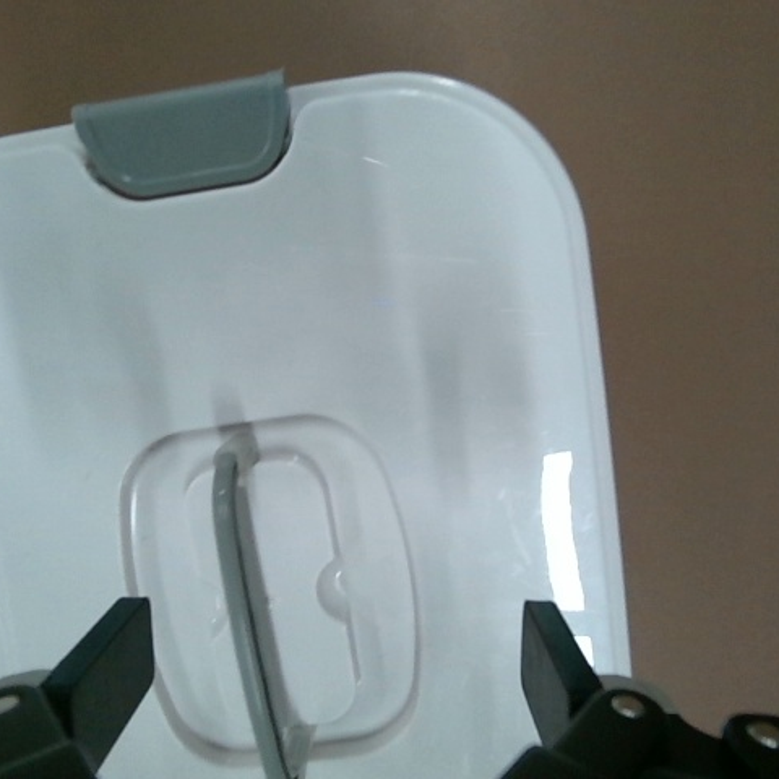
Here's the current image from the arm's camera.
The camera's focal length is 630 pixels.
Question: Specify the displacement of the fingertips to the grey clip at pixel <187, 130>, resolved along the gripper's left-right, up-down and forward-back axes.
Answer: 46 mm left / 139 mm up / 33 mm forward

Question: Gripper aimed at the recessed grey handle at pixel <245, 602>, within 20 mm? True or false?
Answer: False

Question: Robot, how far forward along the tool axis is the recessed grey handle at pixel <245, 602> from your fingertips?
Answer: Around 54 mm

